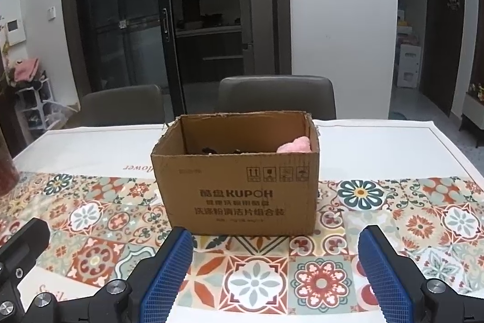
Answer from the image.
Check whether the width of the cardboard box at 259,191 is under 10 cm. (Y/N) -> N
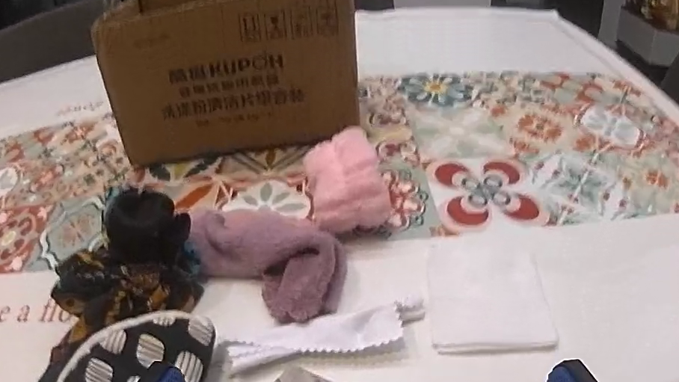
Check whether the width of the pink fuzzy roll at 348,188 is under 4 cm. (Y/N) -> N
